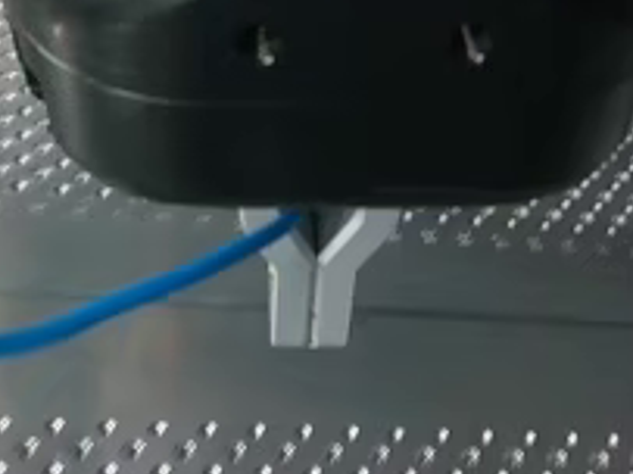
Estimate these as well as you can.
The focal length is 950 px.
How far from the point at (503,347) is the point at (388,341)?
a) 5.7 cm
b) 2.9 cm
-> a)
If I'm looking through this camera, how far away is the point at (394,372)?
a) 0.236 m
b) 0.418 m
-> b)
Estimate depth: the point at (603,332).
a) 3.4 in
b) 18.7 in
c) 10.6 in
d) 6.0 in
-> b)
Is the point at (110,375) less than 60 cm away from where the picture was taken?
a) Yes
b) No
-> a)
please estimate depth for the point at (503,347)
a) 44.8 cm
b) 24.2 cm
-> a)
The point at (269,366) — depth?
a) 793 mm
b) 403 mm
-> b)
